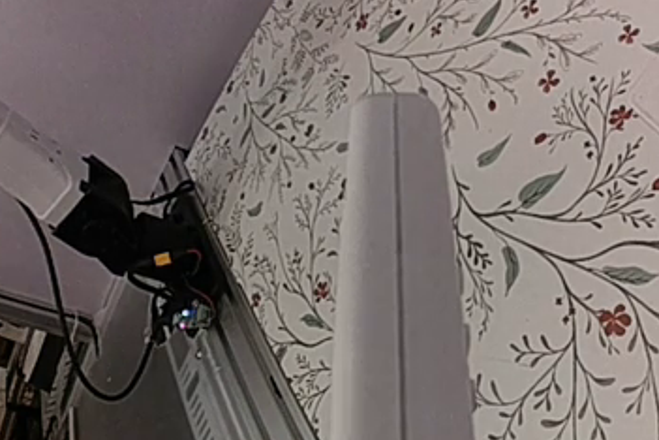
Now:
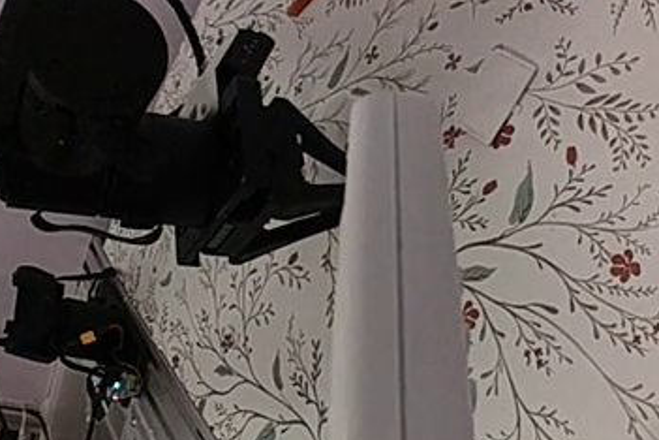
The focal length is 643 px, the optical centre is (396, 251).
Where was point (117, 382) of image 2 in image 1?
[186, 310]
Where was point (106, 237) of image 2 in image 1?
[188, 153]
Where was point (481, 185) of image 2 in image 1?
[651, 178]
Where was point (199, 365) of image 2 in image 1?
[284, 310]
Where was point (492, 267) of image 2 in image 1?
[654, 273]
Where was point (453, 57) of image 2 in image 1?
[629, 29]
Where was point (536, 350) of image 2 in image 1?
out of view
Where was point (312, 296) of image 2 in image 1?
hidden
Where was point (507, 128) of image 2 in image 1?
out of view
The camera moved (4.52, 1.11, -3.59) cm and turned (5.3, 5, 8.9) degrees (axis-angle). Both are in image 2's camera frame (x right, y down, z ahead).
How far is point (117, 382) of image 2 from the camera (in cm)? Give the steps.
In image 1: (186, 310)
Lens distortion: too large to triangulate
Estimated depth: about 59.1 cm
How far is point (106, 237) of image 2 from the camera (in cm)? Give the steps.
In image 1: (188, 153)
Lens distortion: too large to triangulate
Estimated depth: about 76.5 cm
